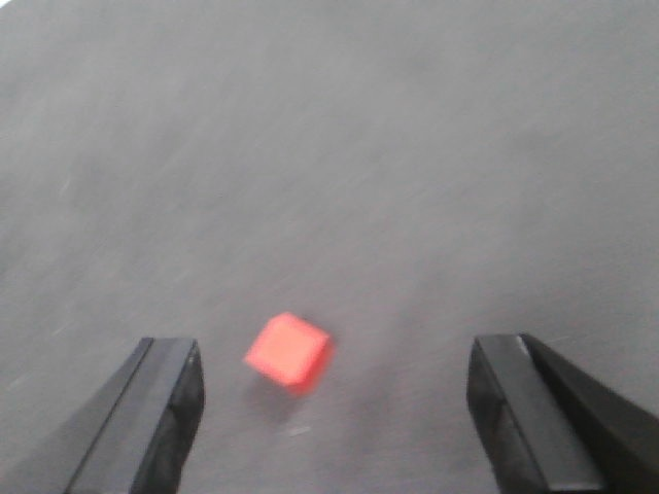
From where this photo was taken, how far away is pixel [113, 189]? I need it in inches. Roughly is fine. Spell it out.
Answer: eighteen inches
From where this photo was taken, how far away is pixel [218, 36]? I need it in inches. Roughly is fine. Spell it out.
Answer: twenty-two inches
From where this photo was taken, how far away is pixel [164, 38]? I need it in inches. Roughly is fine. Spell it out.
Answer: twenty-two inches
